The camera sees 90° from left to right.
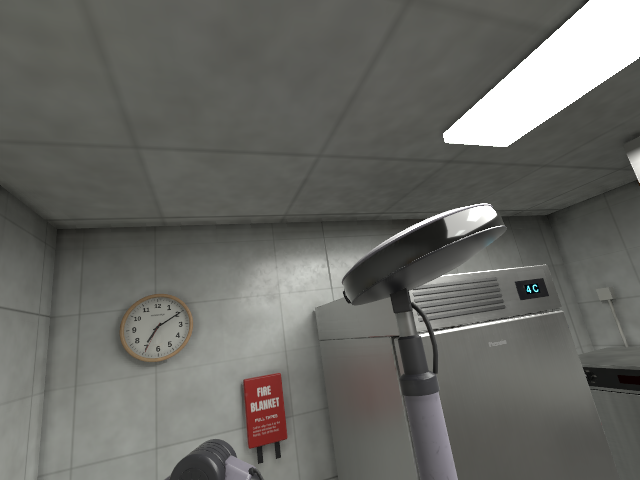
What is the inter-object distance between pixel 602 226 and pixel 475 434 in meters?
2.06

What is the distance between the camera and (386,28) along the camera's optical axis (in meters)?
0.72

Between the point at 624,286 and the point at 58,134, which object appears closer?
the point at 58,134

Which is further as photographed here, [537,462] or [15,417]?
[15,417]

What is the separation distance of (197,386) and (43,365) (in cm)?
60.8

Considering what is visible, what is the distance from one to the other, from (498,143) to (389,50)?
2.245ft

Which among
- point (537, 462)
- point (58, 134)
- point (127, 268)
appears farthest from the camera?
point (127, 268)

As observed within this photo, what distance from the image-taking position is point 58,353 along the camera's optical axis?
135.8 cm

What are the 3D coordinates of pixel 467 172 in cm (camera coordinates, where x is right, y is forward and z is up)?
(70.6, 154.6, 32.3)

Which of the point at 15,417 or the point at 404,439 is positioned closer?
the point at 404,439

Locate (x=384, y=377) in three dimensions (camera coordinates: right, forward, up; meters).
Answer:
(0.215, 1.074, -0.457)

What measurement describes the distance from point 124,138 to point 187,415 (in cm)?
118.2

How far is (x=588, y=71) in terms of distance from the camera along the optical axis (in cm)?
89.7

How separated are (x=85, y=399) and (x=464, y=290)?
5.136 feet

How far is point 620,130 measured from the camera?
1.35 meters

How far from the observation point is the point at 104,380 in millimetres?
1379

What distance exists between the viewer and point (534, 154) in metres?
1.46

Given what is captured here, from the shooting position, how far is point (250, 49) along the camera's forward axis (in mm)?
720

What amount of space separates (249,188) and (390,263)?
1061 millimetres

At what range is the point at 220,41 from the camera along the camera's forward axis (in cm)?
69.1

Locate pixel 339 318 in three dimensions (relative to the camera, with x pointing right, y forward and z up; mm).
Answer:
(86, 1417, -345)

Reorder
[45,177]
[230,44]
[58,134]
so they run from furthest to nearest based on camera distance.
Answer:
[45,177], [58,134], [230,44]

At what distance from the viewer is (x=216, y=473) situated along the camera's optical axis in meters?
0.55
